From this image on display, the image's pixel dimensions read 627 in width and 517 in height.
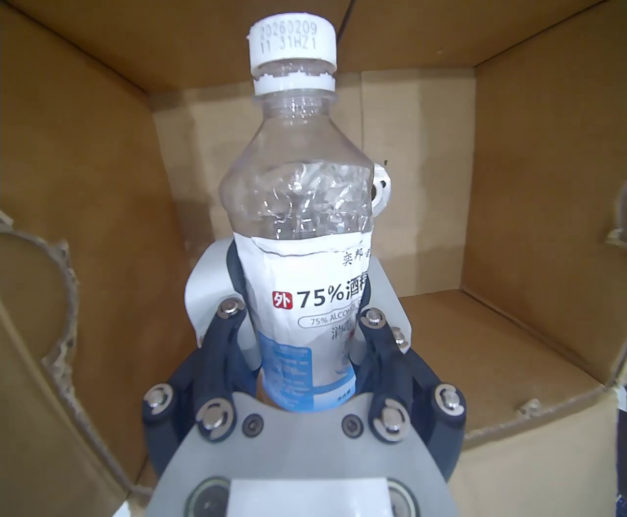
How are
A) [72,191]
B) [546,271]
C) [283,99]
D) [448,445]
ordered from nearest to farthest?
[448,445], [283,99], [72,191], [546,271]

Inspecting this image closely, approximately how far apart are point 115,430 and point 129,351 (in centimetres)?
4.2

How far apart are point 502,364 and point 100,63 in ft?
1.117

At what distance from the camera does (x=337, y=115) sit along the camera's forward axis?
19.9 cm

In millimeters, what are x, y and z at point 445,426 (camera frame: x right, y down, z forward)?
(40, 47, 63)

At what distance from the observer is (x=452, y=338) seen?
7.91 inches

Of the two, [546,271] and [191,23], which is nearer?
[191,23]

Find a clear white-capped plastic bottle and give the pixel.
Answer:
(296, 195)

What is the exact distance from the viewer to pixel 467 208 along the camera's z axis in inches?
9.28

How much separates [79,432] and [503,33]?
1.098 ft

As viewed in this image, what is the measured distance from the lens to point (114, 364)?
126 mm

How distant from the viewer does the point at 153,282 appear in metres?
0.172

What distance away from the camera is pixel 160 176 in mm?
194

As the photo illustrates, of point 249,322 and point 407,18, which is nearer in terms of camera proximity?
point 249,322

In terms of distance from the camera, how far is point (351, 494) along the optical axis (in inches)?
1.80

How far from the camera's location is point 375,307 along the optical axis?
0.097 metres

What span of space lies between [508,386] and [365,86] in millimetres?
255

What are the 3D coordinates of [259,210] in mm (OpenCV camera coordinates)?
(-16, -18, 83)
